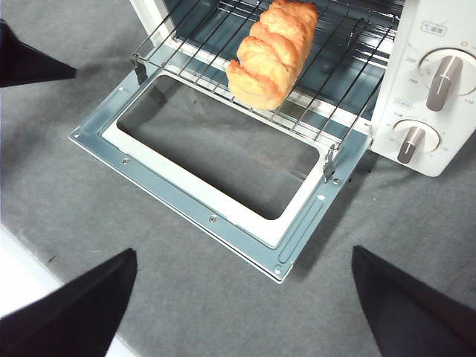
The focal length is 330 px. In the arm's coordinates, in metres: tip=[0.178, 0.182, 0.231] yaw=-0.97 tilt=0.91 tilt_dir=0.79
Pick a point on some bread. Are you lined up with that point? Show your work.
Bread: at (271, 52)
Going straight down, the gripper lands at: (295, 323)
Gap right in the picture ≈ 0.004 m
Gap up in the picture ≈ 0.199 m
Picture right, in the arm's axes = (cos(yaw), sin(yaw)) = (cos(-0.97), sin(-0.97)) = (0.565, -0.825)
Picture up, in the arm's axes = (-sin(yaw), cos(yaw)) = (0.825, 0.565)
Move = gap right * picture right + gap up * picture up = 0.004 * (0.565, -0.825) + 0.199 * (0.825, 0.565) = (0.166, 0.109) m
Goal = tip + move = (0.178, 0.182) + (0.166, 0.109) = (0.344, 0.291) m
Length of the move = sqrt(0.166^2 + 0.109^2) = 0.199 m
Lined up (within 0.02 m)? 0.199 >= 0.02, so no
